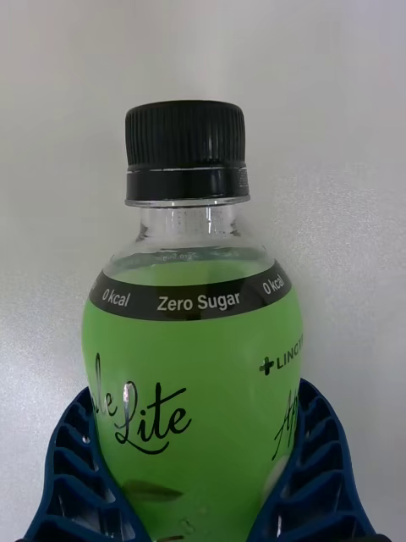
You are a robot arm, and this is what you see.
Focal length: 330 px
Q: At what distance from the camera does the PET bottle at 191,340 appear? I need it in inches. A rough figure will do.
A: 3 in or so.
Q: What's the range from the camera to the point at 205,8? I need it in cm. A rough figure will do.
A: Maybe 11 cm.
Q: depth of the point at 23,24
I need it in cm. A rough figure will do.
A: About 12 cm.
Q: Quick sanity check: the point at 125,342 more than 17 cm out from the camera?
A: No.
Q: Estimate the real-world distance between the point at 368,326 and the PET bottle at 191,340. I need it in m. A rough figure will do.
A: Estimated: 0.09 m.
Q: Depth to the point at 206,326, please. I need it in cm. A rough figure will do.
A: About 8 cm.
